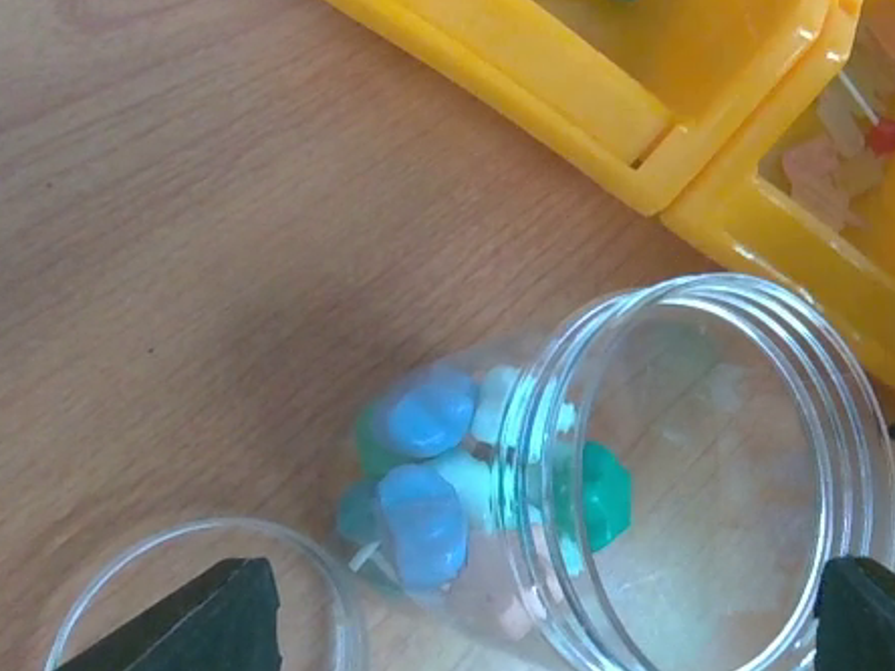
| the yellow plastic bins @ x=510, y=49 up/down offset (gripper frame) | up 2 inches |
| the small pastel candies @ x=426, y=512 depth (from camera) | 6 inches |
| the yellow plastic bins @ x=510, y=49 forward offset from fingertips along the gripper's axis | 6 inches |
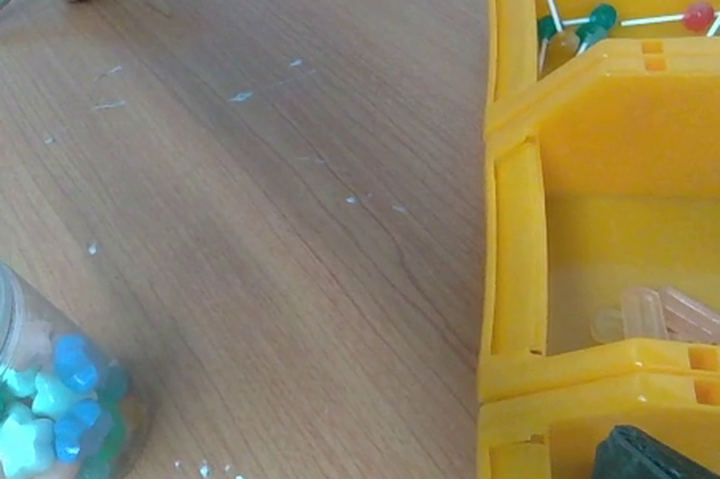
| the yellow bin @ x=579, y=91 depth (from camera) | 9 inches |
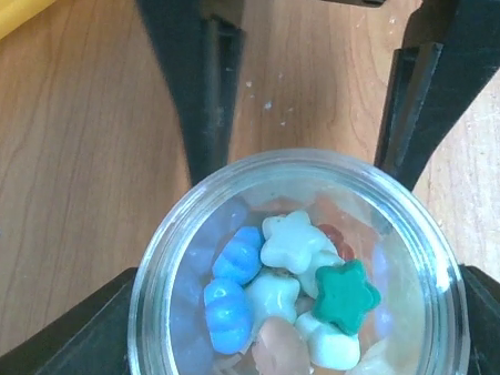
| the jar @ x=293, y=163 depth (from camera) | 4 inches |
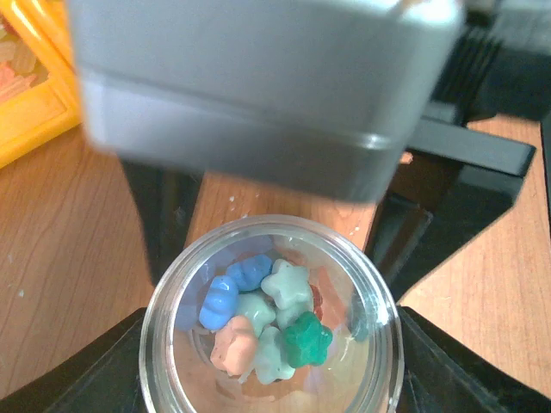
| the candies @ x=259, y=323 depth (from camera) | 6 inches |
